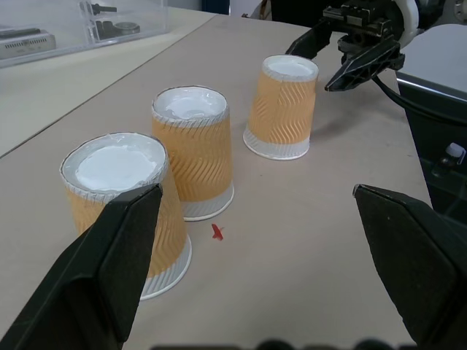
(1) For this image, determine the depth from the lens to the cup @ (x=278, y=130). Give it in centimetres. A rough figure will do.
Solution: 29 cm.
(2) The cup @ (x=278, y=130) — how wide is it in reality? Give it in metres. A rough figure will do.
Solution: 0.06 m.
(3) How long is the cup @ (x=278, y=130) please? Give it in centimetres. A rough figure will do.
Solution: 10 cm.
